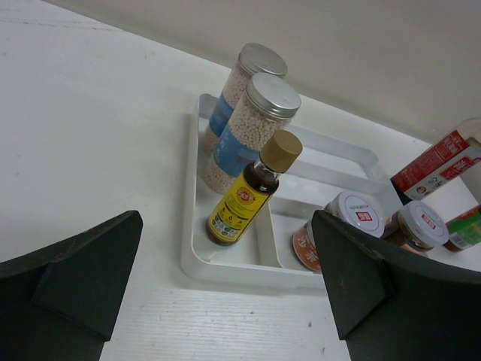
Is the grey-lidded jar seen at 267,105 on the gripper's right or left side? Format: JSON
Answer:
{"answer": "right"}
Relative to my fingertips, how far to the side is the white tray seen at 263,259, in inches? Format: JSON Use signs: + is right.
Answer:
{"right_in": 1.5}
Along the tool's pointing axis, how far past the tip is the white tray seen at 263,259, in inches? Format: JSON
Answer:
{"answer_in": 2.6}
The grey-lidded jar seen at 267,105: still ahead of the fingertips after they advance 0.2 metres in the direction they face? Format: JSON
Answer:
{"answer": false}
